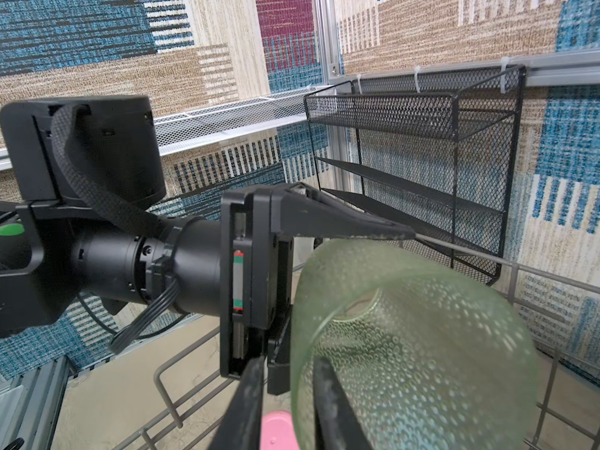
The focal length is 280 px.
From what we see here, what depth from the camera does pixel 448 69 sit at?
1.351 ft

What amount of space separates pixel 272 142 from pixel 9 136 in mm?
556

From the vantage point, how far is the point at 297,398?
0.100m

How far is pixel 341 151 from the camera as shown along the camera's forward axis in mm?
735

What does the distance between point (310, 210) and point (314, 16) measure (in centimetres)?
64.8

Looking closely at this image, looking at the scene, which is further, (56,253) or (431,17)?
(431,17)

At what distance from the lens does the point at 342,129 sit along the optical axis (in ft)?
2.304

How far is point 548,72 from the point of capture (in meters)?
0.327

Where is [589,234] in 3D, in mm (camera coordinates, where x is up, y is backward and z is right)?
(-11, -376, 369)

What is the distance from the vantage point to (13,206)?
0.179 meters

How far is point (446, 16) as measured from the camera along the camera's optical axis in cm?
42.1

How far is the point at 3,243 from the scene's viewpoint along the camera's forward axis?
6.04 inches

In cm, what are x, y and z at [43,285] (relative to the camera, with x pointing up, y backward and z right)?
(-3.1, -15.3, -14.2)

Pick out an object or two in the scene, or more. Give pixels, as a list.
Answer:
- held yellow-green cup [414,358]

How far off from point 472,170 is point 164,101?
1.859 feet

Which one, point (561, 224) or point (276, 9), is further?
point (276, 9)

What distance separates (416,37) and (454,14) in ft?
0.228

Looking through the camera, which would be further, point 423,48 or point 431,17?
point 423,48
